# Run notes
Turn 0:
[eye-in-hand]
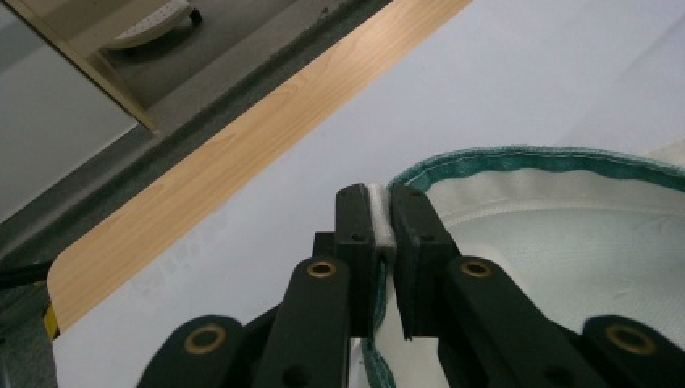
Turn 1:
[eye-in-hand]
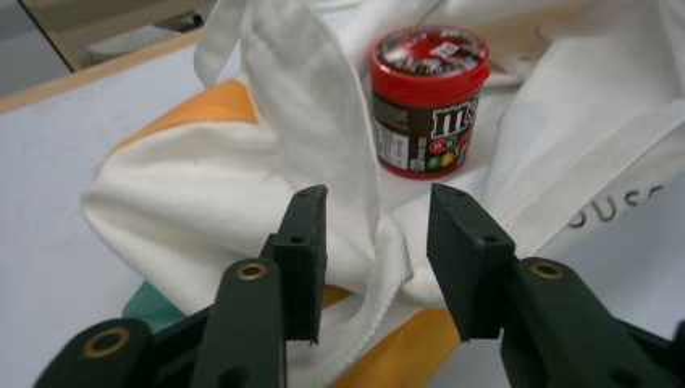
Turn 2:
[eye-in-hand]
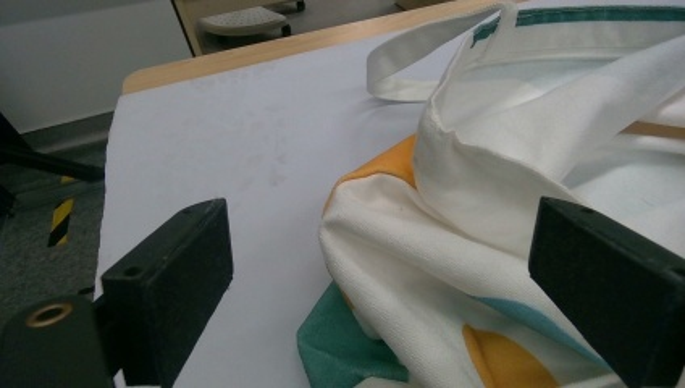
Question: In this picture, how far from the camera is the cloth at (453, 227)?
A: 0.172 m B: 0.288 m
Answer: A

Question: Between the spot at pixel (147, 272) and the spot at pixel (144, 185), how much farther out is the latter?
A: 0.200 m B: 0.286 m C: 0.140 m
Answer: B

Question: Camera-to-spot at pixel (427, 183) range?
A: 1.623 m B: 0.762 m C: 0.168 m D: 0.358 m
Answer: C

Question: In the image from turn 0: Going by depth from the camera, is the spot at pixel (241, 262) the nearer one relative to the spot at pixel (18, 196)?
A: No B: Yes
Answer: B

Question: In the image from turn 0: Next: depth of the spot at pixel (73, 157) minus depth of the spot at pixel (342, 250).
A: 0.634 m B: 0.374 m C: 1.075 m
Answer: C

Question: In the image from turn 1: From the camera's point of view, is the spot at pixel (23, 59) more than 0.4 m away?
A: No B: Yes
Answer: B

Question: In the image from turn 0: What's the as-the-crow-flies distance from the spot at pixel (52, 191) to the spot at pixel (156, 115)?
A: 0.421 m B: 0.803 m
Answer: A

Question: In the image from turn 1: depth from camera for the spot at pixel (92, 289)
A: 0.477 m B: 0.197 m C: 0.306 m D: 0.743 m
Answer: B

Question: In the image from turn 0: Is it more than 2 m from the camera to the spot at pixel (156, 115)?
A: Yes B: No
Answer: B

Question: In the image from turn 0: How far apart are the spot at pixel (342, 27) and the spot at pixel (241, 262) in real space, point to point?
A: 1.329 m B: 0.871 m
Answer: A

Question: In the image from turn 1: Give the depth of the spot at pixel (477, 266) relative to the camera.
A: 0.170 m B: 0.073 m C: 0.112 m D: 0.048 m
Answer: B

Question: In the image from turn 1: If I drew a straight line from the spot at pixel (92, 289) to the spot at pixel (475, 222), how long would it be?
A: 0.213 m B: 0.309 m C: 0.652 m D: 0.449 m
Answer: A

